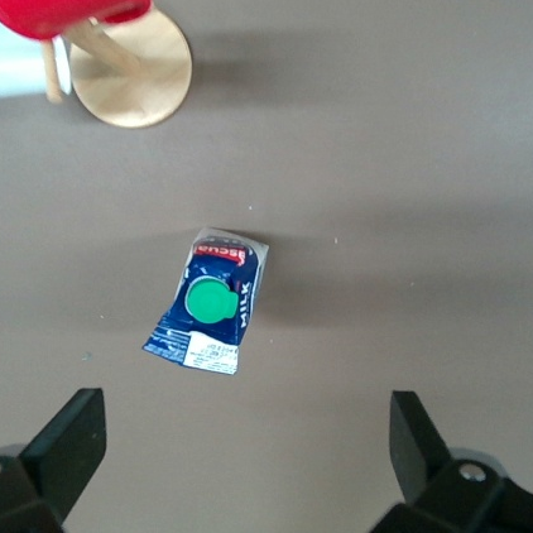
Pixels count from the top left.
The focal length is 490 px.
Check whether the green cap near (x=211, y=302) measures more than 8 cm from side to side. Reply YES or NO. NO.
